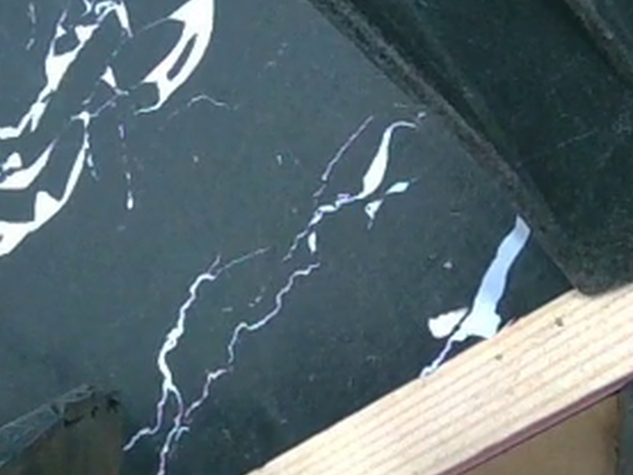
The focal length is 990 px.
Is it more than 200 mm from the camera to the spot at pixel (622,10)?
No

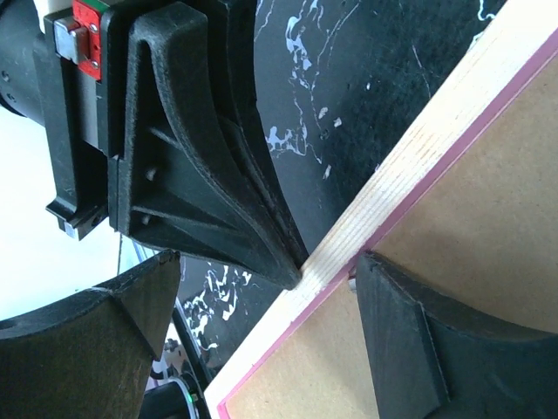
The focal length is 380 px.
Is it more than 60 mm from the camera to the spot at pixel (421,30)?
Yes

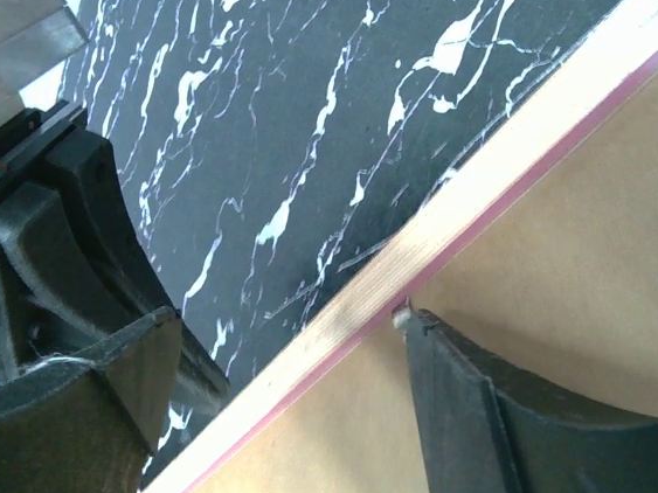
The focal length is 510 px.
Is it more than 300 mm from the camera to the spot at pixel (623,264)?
No

